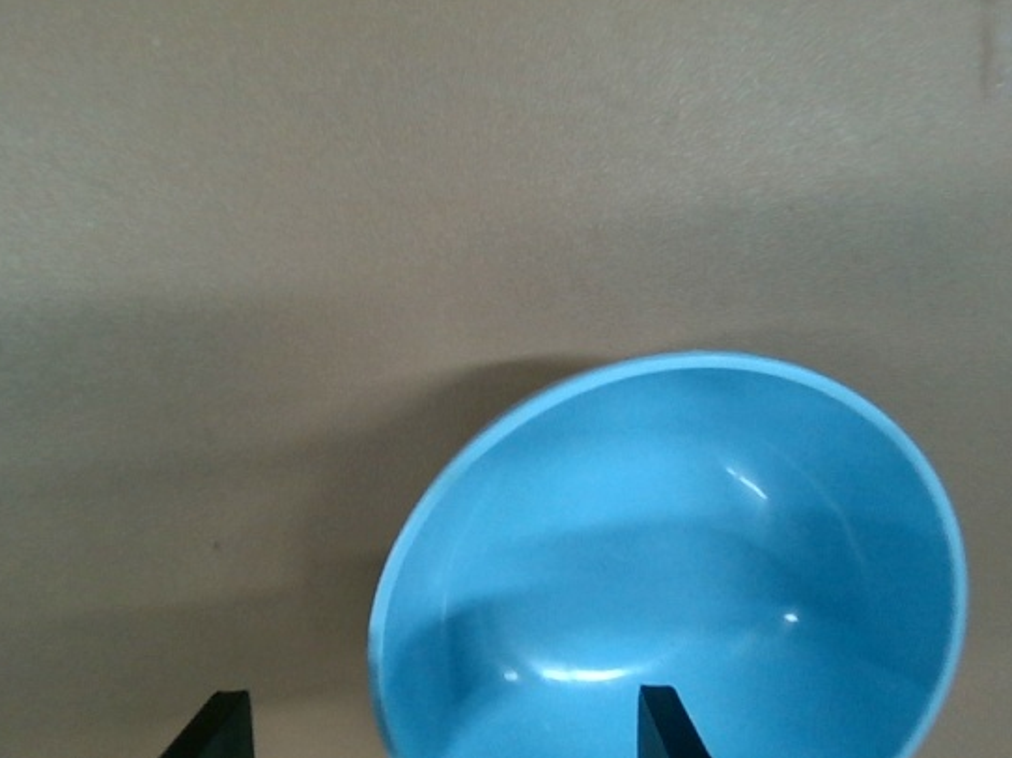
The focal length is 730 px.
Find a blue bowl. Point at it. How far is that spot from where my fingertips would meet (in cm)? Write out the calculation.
Where the fingertips would meet: at (447, 709), depth ≈ 16.4 cm
Blue bowl: at (714, 525), depth ≈ 19.7 cm
Forward = object depth − fingertip depth = 19.7 − 16.4 = 3.3 cm
Right of the fingertips ≈ 7.1 cm
Down from the fingertips ≈ -3.8 cm
Distance = √(forward² + right² + down²) = √(3.3² + 7.1² + (-3.8)²) = 8.7 cm
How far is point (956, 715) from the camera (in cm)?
23.9
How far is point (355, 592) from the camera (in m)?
0.204
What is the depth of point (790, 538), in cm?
19.5
